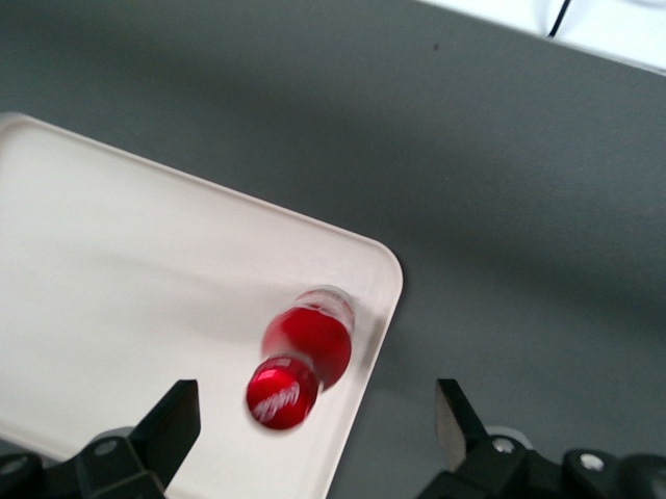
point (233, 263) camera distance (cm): 34.1
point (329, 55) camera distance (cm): 33.7
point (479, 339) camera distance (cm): 33.4
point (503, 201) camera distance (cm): 33.3
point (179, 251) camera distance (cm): 34.3
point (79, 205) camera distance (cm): 34.6
